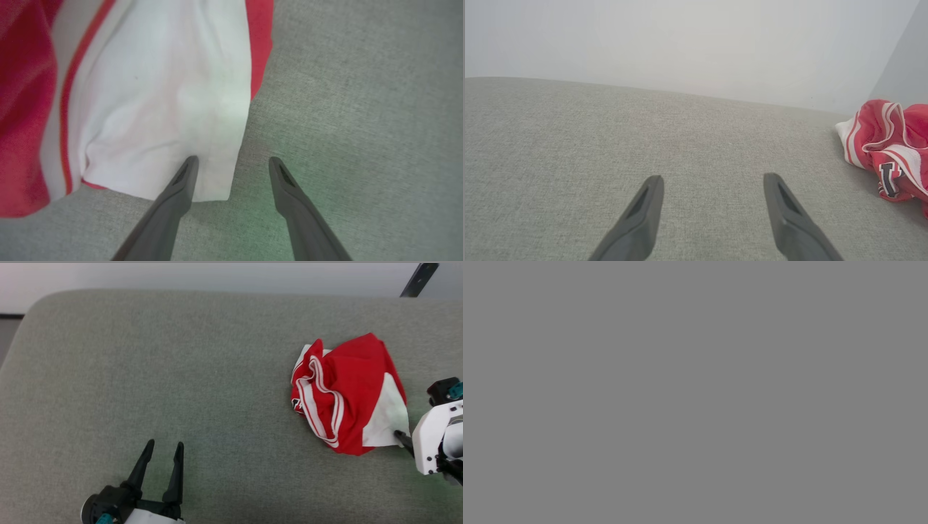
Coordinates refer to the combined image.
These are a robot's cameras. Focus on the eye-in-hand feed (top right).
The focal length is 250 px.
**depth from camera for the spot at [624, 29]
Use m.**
That's 0.549 meters.

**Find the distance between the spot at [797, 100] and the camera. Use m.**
Close to 0.667 meters.

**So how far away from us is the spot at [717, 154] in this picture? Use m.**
0.270 meters.

